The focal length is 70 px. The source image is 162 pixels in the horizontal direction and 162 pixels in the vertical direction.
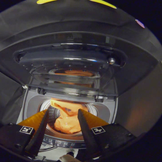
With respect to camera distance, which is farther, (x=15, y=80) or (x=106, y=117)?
(x=15, y=80)

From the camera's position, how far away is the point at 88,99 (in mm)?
225

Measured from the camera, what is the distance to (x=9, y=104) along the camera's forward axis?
0.64 m

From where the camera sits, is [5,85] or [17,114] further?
[17,114]

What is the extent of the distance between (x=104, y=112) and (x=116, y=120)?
7.0 centimetres

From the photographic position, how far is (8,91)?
60.5cm

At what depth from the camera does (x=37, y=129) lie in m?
0.06

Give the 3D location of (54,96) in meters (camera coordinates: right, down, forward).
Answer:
(-0.087, 0.060, 0.229)

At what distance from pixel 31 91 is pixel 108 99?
293 mm

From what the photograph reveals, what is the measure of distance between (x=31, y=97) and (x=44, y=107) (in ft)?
0.22

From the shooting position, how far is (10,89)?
2.044 ft

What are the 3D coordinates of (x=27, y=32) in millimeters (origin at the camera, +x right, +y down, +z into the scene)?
(-281, -334, 234)

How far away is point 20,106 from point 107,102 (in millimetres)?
1319

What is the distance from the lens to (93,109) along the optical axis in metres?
0.24

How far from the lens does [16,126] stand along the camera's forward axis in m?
0.04

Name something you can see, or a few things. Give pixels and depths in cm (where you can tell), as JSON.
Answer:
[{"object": "top-loading washing machine", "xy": [32, 108], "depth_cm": 22.5}, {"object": "small shiny round knob", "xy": [111, 60]}, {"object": "orange garment", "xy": [68, 121]}, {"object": "control panel", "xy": [62, 142]}]

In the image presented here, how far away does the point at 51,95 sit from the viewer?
230mm

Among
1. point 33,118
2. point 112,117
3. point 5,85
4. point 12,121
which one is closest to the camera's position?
point 33,118
